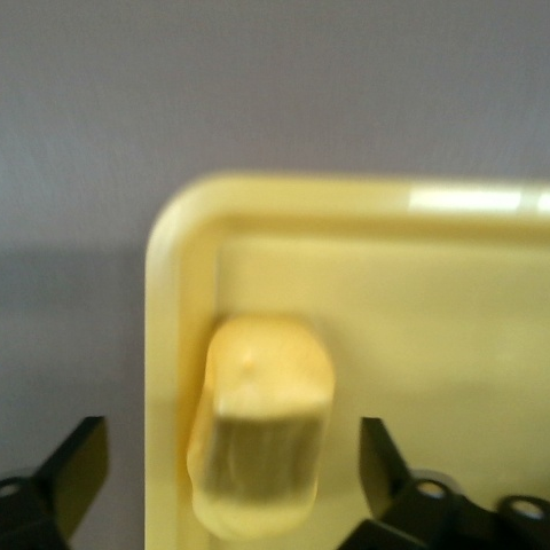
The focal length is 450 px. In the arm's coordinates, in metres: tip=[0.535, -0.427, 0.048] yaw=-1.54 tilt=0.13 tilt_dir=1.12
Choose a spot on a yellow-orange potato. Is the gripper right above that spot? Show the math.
Yellow-orange potato: pixel (259, 425)
Spot straight below the gripper: (245, 424)
Error right in the image ≈ 0.006 m
Error up in the image ≈ -0.001 m
Image right, in the arm's axes = (cos(yaw), sin(yaw)) = (cos(-1.54), sin(-1.54)) = (0.031, -1.000)
Image up, in the arm's axes = (-sin(yaw), cos(yaw)) = (1.000, 0.031)
Move = error right × image right + error up × image up = 0.006 × (0.031, -1.000) + (-0.001) × (1.000, 0.031) = (-0.001, -0.006) m
Goal = tip + move = (0.535, -0.427) + (-0.001, -0.006) = (0.534, -0.433) m
Length of the move = √((-0.001)² + (-0.006)²) = 0.006 m
Lined up (within 0.02 m)? 0.006 < 0.02, so yes
